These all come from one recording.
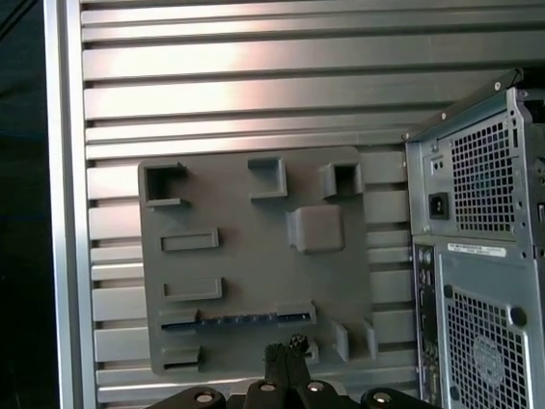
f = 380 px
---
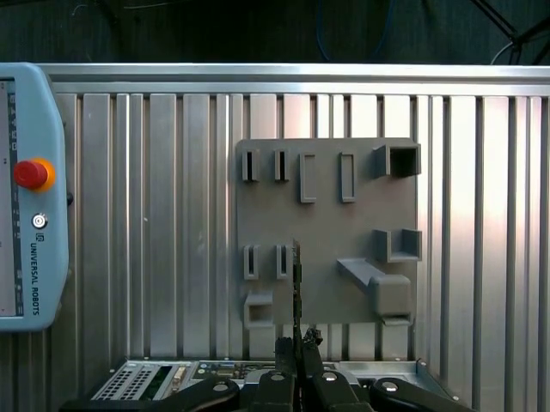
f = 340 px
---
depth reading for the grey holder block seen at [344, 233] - 396 mm.
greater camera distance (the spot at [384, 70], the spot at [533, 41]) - The spot at [533, 41].
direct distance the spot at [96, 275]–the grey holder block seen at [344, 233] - 296 mm.
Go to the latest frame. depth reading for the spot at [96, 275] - 402 mm.
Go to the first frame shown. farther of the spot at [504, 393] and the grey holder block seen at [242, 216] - The grey holder block seen at [242, 216].
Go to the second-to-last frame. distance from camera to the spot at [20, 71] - 1195 mm.
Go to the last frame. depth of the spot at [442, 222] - 402 mm.
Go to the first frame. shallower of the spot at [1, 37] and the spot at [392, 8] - The spot at [392, 8].
